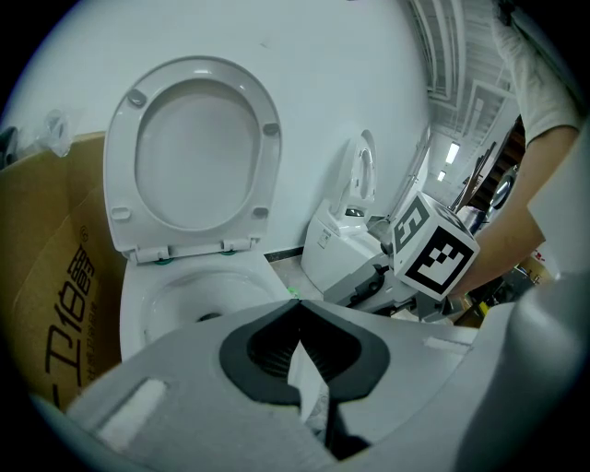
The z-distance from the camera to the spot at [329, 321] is 7 cm.
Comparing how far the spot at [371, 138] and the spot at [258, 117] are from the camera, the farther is the spot at [371, 138].
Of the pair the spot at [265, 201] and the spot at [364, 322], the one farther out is the spot at [265, 201].
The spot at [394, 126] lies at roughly 96 cm from the camera.
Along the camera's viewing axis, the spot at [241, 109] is 22 cm out.
